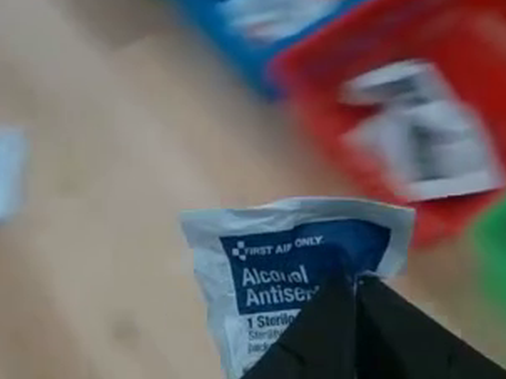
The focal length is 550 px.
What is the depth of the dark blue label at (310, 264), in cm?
11.0
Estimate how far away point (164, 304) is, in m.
0.254
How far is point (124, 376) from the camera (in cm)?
23.9
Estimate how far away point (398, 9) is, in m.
0.279
